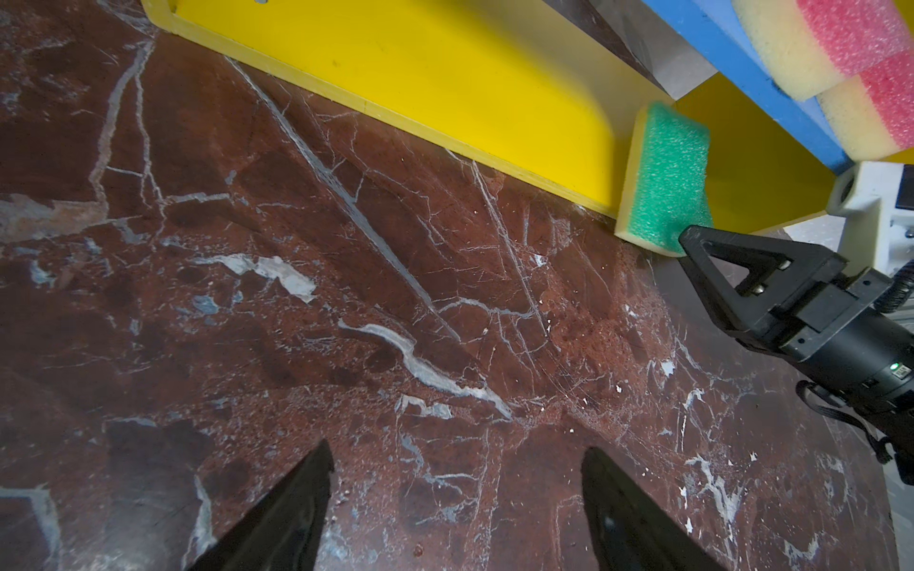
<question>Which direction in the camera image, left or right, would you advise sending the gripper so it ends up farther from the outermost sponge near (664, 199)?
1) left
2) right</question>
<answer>1</answer>
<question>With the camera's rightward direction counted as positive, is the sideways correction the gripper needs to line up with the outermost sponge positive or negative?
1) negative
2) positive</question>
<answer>2</answer>
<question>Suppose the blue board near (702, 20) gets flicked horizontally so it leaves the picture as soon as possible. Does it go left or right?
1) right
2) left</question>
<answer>1</answer>
